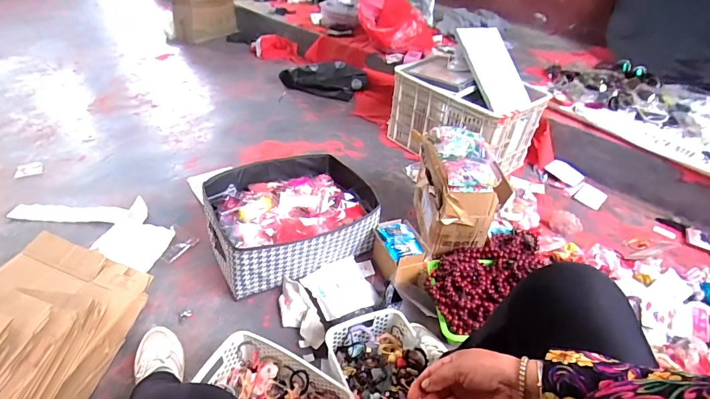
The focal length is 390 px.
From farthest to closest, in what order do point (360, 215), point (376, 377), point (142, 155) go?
point (142, 155)
point (360, 215)
point (376, 377)

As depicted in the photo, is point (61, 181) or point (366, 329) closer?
point (366, 329)

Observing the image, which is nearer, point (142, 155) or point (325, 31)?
point (142, 155)

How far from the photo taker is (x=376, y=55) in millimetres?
2199

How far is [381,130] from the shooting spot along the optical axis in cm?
181.7

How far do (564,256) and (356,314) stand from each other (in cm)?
65.5

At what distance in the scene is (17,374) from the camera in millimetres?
685

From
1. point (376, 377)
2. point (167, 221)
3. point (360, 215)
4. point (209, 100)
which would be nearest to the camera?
point (376, 377)

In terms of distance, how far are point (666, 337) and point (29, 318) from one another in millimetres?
1358

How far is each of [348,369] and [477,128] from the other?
93.7 centimetres

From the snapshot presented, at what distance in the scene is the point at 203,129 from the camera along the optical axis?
1748 mm

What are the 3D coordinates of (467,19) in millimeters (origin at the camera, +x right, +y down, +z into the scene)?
(689, -1098, 2376)

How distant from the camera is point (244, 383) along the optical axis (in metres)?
0.763

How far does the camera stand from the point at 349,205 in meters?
1.114

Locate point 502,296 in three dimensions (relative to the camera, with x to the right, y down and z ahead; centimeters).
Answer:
(34.9, 23.0, 92.4)

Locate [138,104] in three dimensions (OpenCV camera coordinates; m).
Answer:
(-1.038, -0.456, 1.871)

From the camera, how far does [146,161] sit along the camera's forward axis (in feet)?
4.896

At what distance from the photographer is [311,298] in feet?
3.212

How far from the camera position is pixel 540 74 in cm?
191.6

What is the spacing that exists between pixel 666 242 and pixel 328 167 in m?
1.162

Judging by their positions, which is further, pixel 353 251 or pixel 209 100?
pixel 209 100

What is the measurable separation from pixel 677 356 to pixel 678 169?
75.8 cm

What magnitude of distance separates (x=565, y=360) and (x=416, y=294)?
577 millimetres
